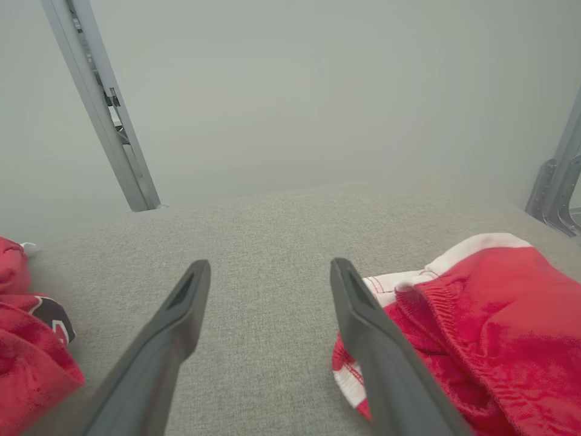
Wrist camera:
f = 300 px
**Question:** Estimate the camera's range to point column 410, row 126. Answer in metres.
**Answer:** 0.685

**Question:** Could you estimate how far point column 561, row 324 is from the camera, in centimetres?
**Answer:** 14.5

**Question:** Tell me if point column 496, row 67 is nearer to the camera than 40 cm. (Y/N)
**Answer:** N

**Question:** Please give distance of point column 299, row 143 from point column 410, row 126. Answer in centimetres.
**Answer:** 24.2

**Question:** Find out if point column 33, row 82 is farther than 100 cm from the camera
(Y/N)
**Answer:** N

